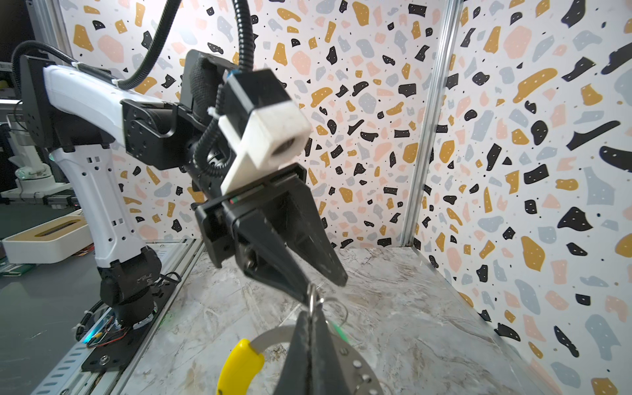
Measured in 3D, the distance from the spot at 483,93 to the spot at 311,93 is 0.452m.
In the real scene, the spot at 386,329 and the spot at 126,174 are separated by 0.839m, point to point.
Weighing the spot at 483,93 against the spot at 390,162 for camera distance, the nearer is the spot at 483,93.
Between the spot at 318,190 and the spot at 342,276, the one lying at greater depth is the spot at 318,190.
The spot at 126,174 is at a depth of 0.691m.
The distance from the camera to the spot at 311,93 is 0.684m.
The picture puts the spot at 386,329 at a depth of 0.483m.
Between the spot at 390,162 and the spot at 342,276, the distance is 0.673m.
